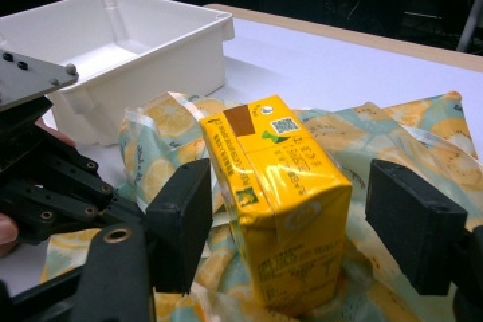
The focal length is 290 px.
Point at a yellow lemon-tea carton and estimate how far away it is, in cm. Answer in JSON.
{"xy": [285, 184], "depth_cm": 10.1}
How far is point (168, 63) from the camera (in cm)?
28.7
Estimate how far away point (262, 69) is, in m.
0.391
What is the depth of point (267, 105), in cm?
13.0
